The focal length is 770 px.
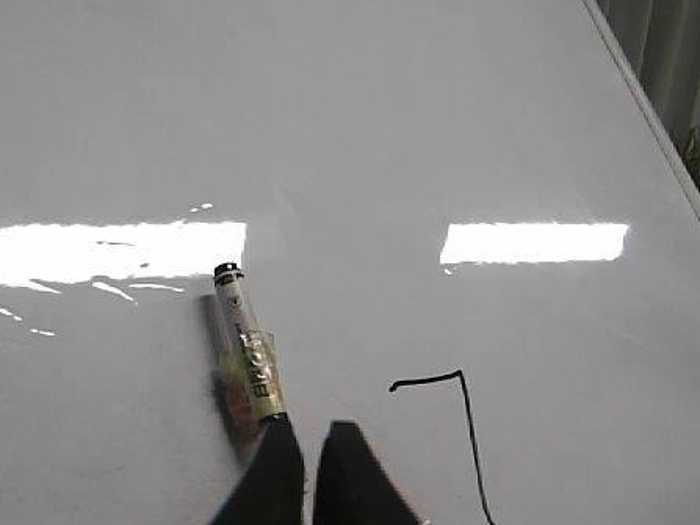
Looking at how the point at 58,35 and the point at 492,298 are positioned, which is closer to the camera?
the point at 58,35

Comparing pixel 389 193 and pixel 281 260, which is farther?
pixel 389 193

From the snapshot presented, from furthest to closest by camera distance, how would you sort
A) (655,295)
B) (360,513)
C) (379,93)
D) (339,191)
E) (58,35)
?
(655,295)
(379,93)
(339,191)
(58,35)
(360,513)

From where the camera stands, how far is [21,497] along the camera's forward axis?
303 millimetres

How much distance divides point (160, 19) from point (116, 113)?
82 mm

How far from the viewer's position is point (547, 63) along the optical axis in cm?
66.5

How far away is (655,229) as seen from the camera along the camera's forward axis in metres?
0.63

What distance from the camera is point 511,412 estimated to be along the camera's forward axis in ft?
1.51

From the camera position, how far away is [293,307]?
0.41 metres

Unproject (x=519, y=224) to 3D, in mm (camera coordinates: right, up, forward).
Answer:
(118, 26, 545)

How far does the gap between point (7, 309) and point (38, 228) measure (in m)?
0.04

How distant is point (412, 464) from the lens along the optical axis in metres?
0.41

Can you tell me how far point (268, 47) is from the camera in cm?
49.5

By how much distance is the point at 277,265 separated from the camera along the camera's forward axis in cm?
42.0

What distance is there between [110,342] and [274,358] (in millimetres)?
79

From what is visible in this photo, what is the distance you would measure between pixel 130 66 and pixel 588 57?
442mm

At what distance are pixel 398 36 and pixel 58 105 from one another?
0.27m

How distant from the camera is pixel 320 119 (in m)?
0.49

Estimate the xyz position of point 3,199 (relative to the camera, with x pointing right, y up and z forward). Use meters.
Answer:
(-0.161, 0.029, 0.354)

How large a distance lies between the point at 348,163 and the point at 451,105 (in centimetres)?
12.5

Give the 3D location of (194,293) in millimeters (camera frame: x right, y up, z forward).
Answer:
(-78, -16, 385)

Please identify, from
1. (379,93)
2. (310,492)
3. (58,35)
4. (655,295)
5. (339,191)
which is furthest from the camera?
(655,295)

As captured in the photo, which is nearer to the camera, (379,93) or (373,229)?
(373,229)
